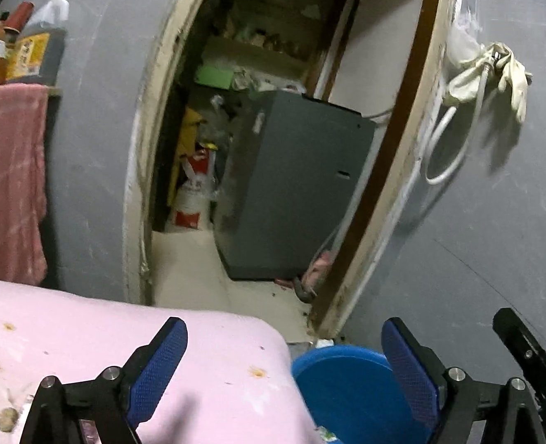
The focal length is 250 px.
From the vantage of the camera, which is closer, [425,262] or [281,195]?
[425,262]

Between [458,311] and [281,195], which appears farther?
[281,195]

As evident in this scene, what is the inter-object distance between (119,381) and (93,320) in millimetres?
206

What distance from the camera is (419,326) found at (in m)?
0.657

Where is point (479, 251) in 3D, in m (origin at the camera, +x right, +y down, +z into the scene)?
(0.562, 0.062, 0.518)

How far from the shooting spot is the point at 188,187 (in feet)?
4.696

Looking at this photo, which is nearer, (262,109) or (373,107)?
(262,109)

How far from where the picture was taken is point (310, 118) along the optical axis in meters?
0.920

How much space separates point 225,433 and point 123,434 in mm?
149

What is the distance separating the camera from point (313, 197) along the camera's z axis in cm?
107.4

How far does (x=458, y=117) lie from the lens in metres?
0.587

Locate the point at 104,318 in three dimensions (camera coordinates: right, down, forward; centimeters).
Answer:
(-18.2, 9.6, 21.1)

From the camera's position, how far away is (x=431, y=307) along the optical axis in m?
0.635

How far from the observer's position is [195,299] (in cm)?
98.2

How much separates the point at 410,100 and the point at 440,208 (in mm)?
361

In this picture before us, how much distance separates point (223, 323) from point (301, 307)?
0.912m

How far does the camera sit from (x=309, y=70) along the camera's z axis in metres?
1.634
